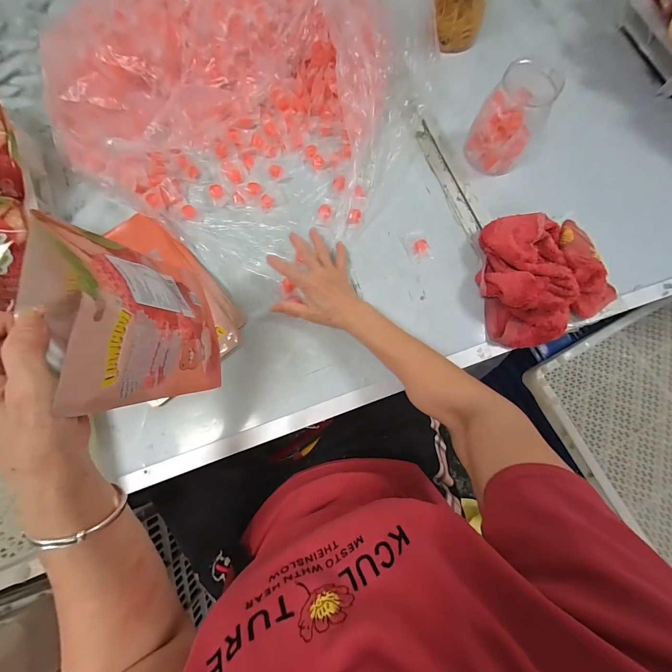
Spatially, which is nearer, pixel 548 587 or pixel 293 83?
pixel 548 587

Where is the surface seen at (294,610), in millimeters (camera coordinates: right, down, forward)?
(-29, 194, 216)

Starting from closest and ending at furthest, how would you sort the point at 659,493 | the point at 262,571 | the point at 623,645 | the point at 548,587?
the point at 623,645
the point at 548,587
the point at 262,571
the point at 659,493

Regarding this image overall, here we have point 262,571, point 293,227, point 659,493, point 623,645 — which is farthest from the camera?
point 659,493

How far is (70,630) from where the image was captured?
22.5cm

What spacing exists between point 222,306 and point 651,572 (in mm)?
475

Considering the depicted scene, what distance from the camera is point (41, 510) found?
0.662ft

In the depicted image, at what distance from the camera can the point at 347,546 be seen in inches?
10.16

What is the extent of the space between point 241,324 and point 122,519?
0.895 feet

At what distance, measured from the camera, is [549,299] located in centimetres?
42.4

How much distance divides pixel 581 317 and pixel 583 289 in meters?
0.052

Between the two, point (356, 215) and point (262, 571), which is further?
point (356, 215)

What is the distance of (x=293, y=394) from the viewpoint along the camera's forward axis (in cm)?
45.6

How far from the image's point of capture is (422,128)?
557mm

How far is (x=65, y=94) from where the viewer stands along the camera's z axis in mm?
447

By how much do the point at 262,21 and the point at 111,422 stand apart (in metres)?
0.671

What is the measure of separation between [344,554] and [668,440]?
2.576ft

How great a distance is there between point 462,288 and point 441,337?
9.2 cm

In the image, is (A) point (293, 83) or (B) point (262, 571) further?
(A) point (293, 83)

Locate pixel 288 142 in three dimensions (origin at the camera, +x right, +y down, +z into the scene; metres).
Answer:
(-0.084, -0.341, 0.537)

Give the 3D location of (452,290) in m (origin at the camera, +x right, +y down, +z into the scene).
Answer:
(0.186, -0.073, 0.491)

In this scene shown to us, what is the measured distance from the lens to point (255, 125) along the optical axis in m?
0.527

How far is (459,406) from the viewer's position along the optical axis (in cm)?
34.0
